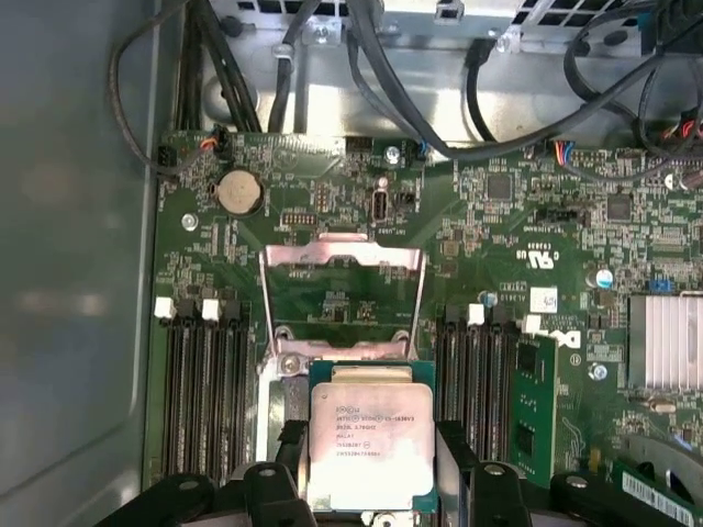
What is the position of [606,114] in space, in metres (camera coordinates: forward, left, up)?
(0.222, -0.133, 0.079)

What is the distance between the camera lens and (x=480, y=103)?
0.22 meters

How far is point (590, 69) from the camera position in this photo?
0.23 meters

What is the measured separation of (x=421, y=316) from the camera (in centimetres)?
20.6

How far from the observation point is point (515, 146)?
0.20 meters

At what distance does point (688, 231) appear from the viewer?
0.21m

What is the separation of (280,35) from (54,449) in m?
0.21

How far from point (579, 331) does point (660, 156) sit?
0.09 meters

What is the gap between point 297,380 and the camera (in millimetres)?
199

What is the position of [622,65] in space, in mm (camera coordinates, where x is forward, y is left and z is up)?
(226, -143, 106)

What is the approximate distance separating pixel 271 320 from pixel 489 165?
12.6 cm

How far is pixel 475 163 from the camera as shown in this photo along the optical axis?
0.684 ft

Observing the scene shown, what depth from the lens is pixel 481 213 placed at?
0.680 feet

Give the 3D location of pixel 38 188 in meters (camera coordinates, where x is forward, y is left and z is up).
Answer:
(0.131, 0.094, 0.024)

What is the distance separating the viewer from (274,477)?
10.7 centimetres

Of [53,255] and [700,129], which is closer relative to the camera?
[53,255]

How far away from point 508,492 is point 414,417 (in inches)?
2.29

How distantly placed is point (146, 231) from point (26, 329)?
0.08 m

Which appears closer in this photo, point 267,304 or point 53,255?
point 53,255

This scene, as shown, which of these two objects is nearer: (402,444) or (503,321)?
(402,444)

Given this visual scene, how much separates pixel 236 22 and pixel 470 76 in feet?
0.40
